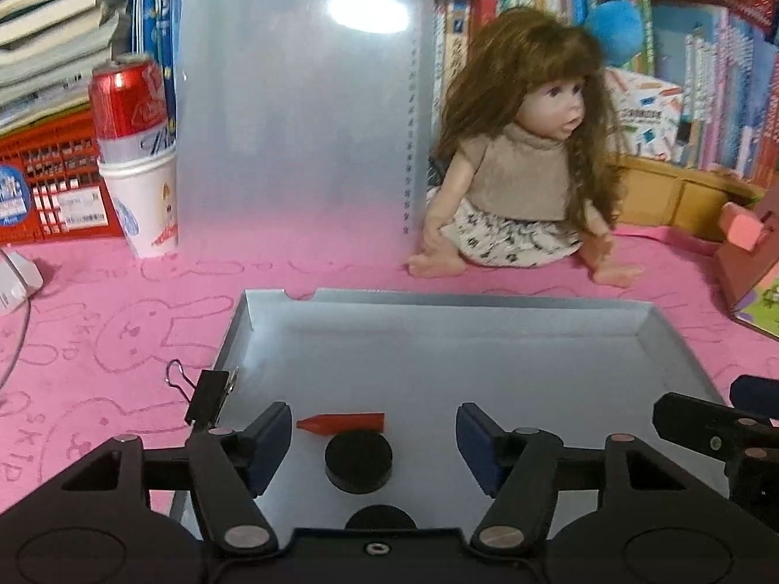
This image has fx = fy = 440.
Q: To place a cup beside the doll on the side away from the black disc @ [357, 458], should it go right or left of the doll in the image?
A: right
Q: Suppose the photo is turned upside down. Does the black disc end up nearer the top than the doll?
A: yes
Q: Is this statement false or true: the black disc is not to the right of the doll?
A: true
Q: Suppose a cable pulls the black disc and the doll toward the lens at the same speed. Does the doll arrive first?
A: no
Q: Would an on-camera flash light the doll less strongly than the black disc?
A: yes
